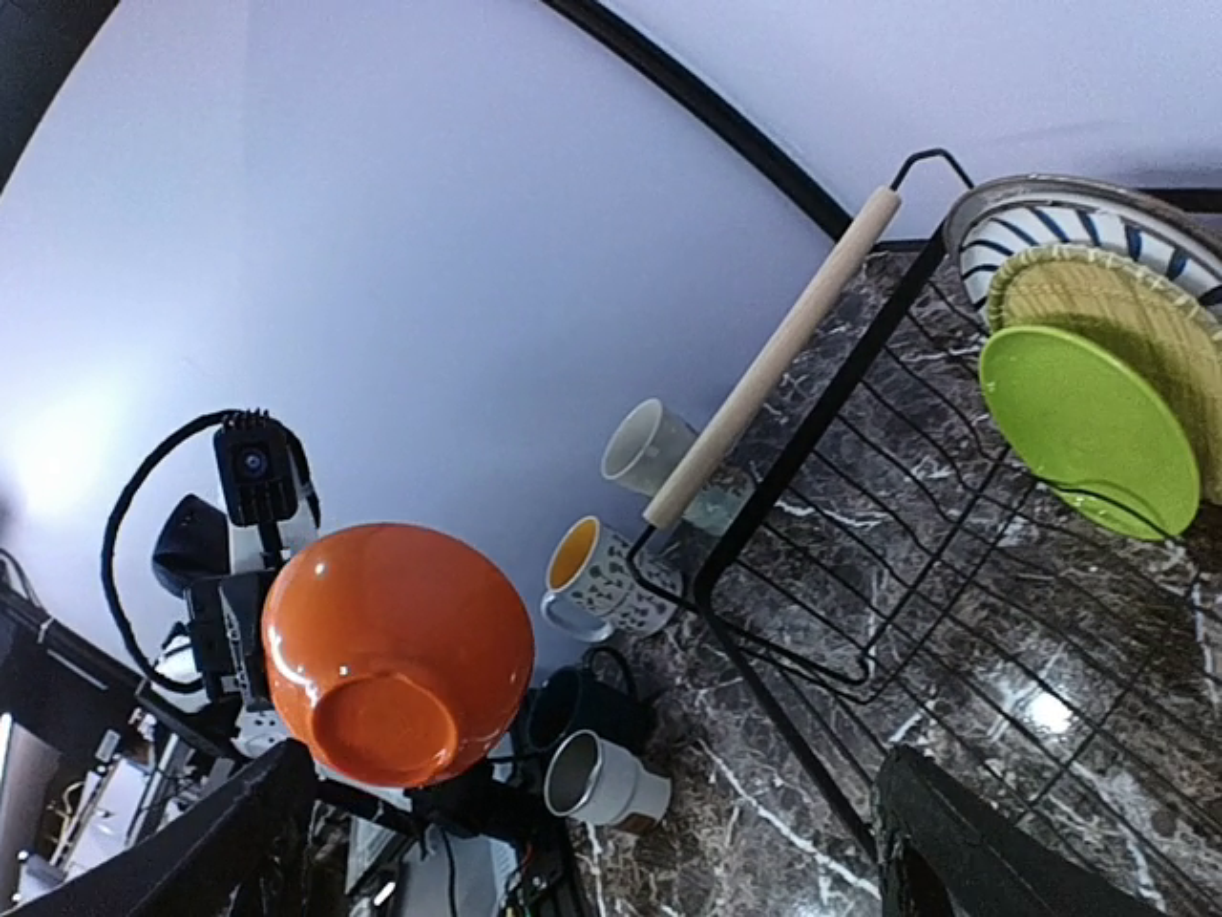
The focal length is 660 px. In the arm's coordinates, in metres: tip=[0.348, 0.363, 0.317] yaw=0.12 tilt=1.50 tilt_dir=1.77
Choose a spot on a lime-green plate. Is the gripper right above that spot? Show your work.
Lime-green plate: at (1089, 425)
Where the gripper would land: (1093, 913)
Gap right in the picture ≈ 0.135 m
Gap up in the picture ≈ 0.191 m
Picture right, in the arm's axes = (cos(yaw), sin(yaw)) = (cos(0.12), sin(0.12)) = (0.993, 0.120)
Picture up, in the arm's axes = (-sin(yaw), cos(yaw)) = (-0.120, 0.993)
Move = gap right × picture right + gap up × picture up = 0.135 × (0.993, 0.120) + 0.191 × (-0.120, 0.993) = (0.111, 0.206) m
New position = tip + move = (0.348, 0.363) + (0.111, 0.206) = (0.459, 0.569) m
Distance to move = √(0.111² + 0.206²) = 0.234 m
Lined up (within 0.02 m)? 0.234 ≥ 0.02, so no
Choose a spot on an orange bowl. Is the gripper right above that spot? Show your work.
Orange bowl: at (396, 631)
Where the gripper would land: (1093, 913)
Gap right in the picture ≈ -0.098 m
Gap up in the picture ≈ 0.099 m
Picture right, in the arm's axes = (cos(yaw), sin(yaw)) = (cos(0.12), sin(0.12)) = (0.993, 0.120)
Picture up, in the arm's axes = (-sin(yaw), cos(yaw)) = (-0.120, 0.993)
Move = gap right × picture right + gap up × picture up = -0.098 × (0.993, 0.120) + 0.099 × (-0.120, 0.993) = (-0.109, 0.087) m
New position = tip + move = (0.348, 0.363) + (-0.109, 0.087) = (0.239, 0.450) m
Distance to move = √((-0.109)² + 0.087²) = 0.139 m
Lined up (within 0.02 m)? 0.139 ≥ 0.02, so no
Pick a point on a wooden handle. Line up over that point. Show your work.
Wooden handle: at (821, 295)
Where the gripper would land: (1093, 913)
Gap right in the picture ≈ 0.072 m (as if seen from straight overhead; perspective puts the point's pixel left of the landing spot)
Gap up in the picture ≈ 0.291 m
Picture right, in the arm's axes = (cos(yaw), sin(yaw)) = (cos(0.12), sin(0.12)) = (0.993, 0.120)
Picture up, in the arm's axes = (-sin(yaw), cos(yaw)) = (-0.120, 0.993)
Move = gap right × picture right + gap up × picture up = 0.072 × (0.993, 0.120) + 0.291 × (-0.120, 0.993) = (0.037, 0.298) m
New position = tip + move = (0.348, 0.363) + (0.037, 0.298) = (0.385, 0.661) m
Distance to move = √(0.037² + 0.298²) = 0.300 m
Lined up before moving (within 0.02 m)? 0.300 ≥ 0.02, so no
